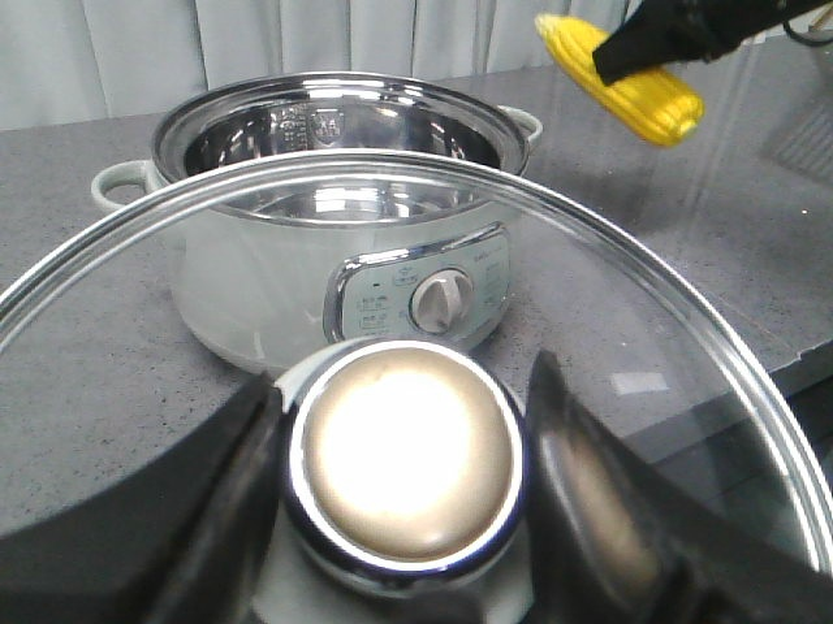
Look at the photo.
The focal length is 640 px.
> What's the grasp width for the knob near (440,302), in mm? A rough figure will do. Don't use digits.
Forty millimetres
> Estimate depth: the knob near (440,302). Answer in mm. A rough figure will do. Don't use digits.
Three hundred fifty-seven millimetres
